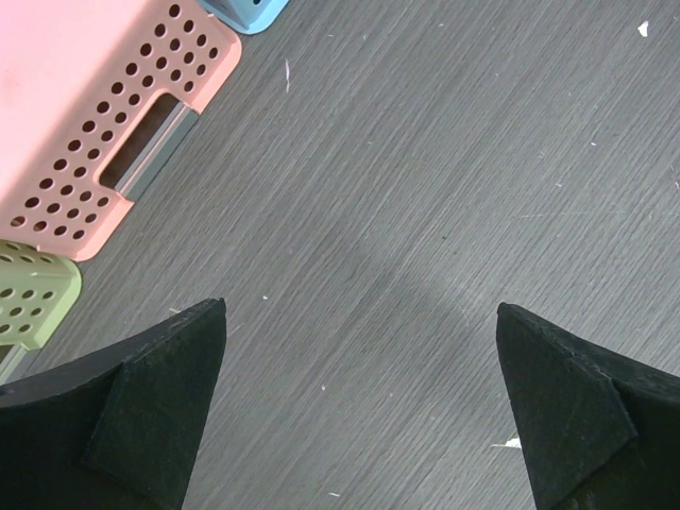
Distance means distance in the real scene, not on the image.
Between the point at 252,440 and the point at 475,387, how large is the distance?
0.154 metres

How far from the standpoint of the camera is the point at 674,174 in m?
0.275

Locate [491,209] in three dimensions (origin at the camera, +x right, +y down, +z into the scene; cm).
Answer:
(10.0, -3.0, 29.6)

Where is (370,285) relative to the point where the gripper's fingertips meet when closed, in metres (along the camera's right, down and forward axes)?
(0.014, 0.001, 0.158)

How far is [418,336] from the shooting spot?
0.298m

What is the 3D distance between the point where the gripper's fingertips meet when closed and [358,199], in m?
0.175

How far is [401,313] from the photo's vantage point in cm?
30.1

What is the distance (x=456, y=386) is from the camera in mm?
290

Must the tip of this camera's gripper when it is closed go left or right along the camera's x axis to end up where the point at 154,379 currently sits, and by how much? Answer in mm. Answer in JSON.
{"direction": "left", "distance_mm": 47}

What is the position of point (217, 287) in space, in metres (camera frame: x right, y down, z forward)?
(-0.086, 0.023, 0.329)

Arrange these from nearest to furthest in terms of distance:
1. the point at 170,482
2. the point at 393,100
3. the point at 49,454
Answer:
the point at 49,454, the point at 170,482, the point at 393,100

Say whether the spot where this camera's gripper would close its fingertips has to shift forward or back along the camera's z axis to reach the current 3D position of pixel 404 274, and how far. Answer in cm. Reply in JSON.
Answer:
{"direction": "forward", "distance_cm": 15.4}

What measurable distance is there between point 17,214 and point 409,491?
0.298 metres

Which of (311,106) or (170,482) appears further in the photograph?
(311,106)

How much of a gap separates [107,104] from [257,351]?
7.26 inches

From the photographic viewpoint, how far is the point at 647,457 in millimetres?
67

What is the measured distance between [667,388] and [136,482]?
10.2 centimetres

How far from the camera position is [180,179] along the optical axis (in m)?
0.343

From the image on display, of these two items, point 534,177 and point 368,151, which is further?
point 368,151

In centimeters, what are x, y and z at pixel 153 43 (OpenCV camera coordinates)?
(-11.4, -13.0, 28.8)

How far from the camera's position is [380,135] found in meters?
0.315

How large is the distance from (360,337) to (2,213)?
0.749 ft

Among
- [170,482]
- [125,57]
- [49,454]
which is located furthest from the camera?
[125,57]

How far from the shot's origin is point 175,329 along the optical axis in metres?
0.116

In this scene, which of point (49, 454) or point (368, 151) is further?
point (368, 151)

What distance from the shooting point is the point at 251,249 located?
32.7cm

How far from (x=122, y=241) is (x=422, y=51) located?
25.6 cm
